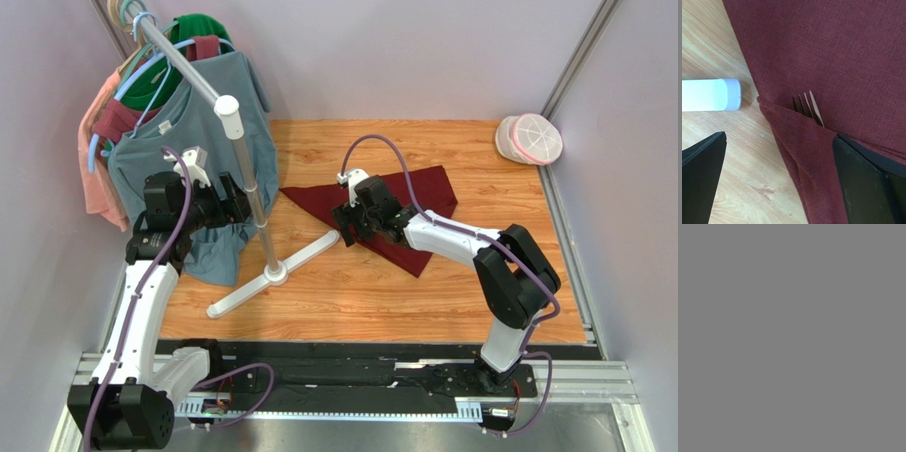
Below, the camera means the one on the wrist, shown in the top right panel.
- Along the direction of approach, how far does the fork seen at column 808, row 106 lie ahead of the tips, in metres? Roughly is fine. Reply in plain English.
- The fork seen at column 808, row 106 lies ahead of the gripper tips, along the gripper axis, by 0.05 m.
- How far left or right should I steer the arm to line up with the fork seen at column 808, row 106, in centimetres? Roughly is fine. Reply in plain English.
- The TCP must translate sideways to align with the fork seen at column 808, row 106, by 3 cm right.
